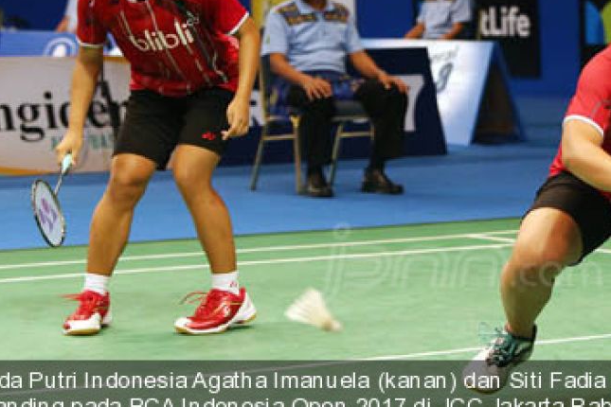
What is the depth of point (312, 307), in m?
6.816
